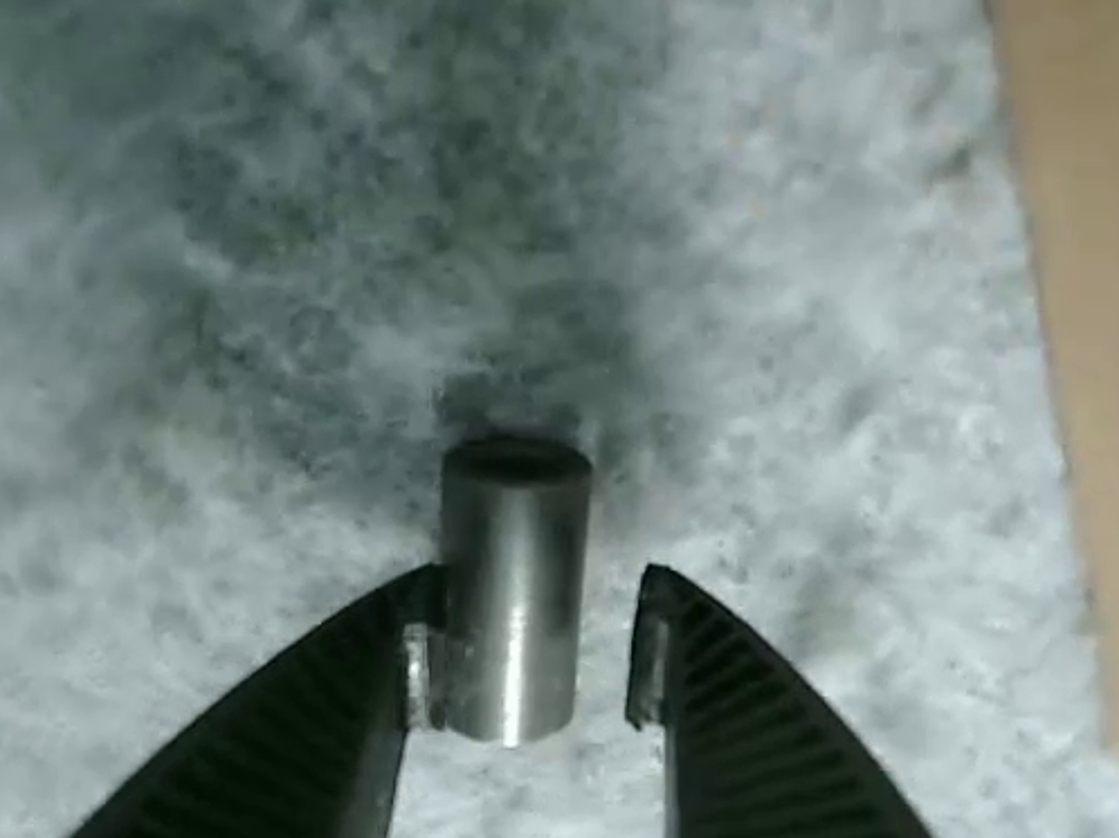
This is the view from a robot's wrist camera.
[INFO] the sleeve major axis length: 36 mm
[INFO] the box z-depth: 117 mm
[INFO] the sleeve range from camera: 113 mm
[INFO] width across the sleeve: 16 mm
